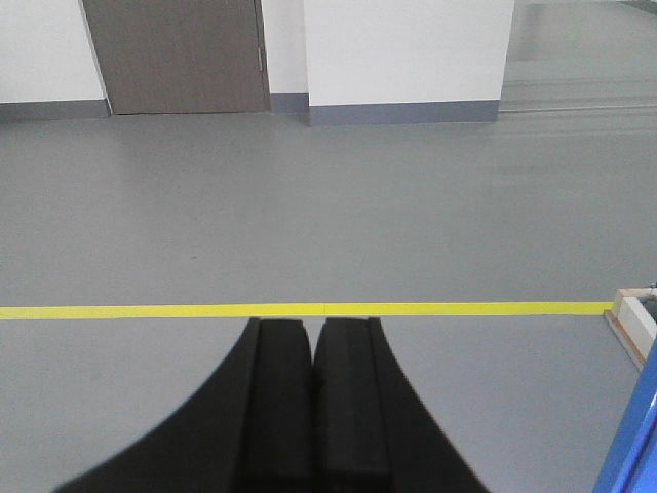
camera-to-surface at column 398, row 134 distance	2.51 m.
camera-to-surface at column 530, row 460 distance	1.03 m.
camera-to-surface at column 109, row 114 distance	2.96 m.
